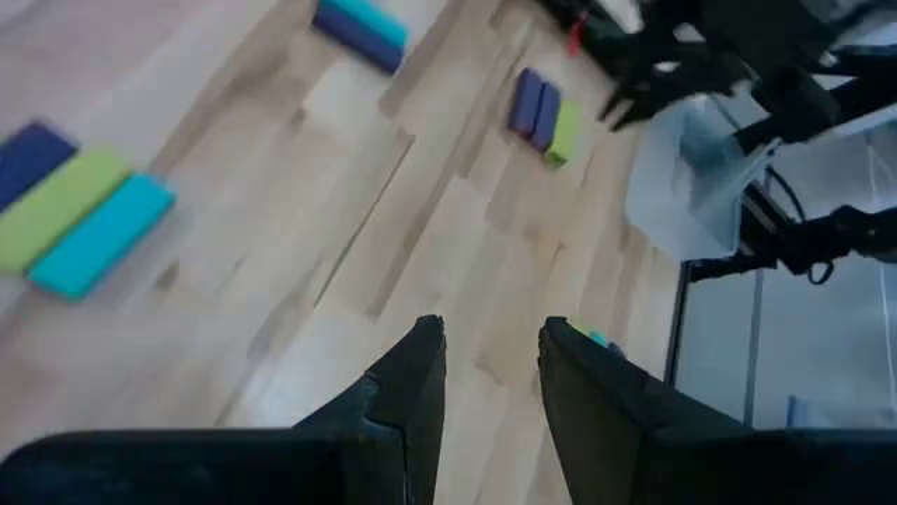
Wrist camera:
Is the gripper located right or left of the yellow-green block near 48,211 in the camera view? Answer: right
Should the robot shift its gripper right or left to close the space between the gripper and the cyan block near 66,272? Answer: left
